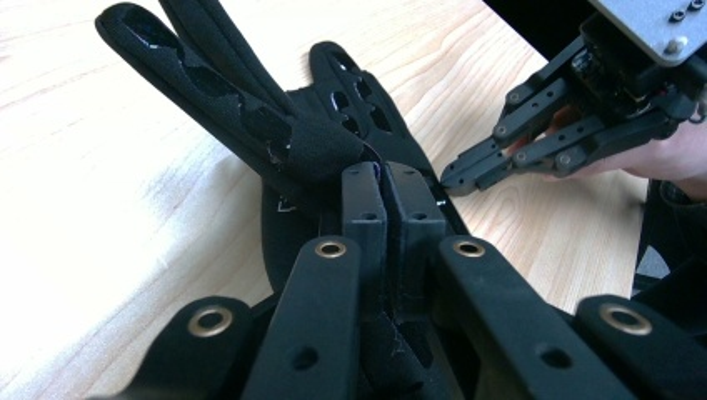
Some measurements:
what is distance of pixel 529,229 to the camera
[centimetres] 26.1
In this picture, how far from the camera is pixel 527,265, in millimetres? 242
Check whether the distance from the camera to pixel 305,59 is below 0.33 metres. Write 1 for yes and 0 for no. 1
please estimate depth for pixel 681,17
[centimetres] 14.8
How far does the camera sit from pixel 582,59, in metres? 0.201
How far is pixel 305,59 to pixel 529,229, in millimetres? 199
